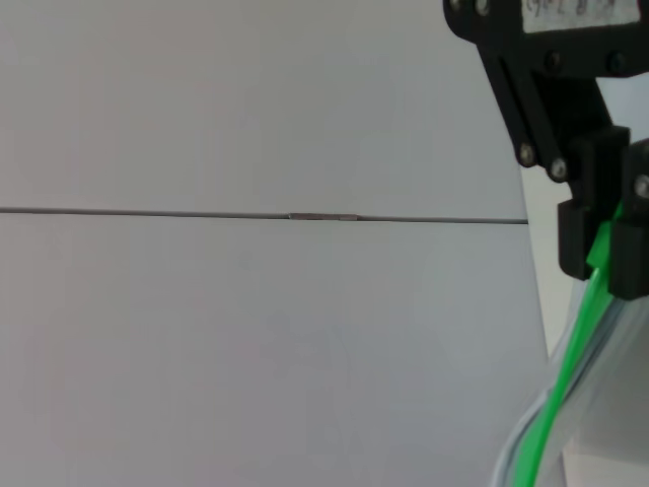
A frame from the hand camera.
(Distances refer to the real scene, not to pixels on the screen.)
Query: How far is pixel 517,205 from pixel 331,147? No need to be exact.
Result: Around 0.13 metres, point to point.
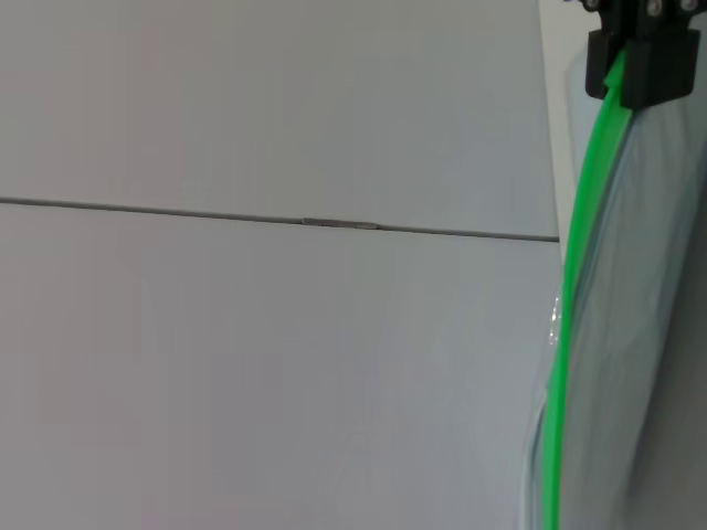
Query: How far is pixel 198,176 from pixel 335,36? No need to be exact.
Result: Around 0.13 metres, point to point.
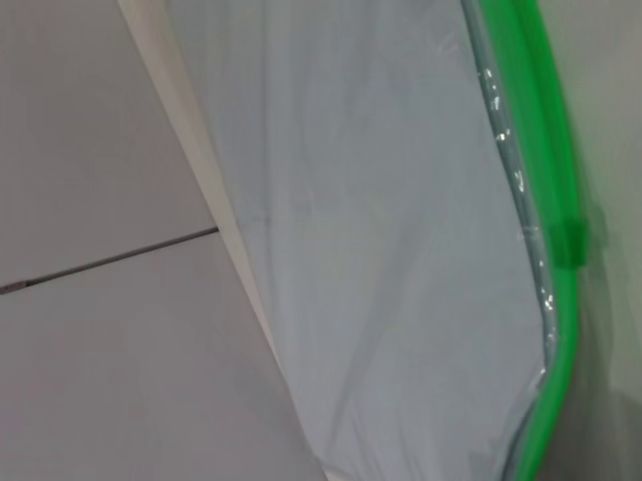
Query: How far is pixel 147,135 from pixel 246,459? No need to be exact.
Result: Around 0.21 metres, point to point.
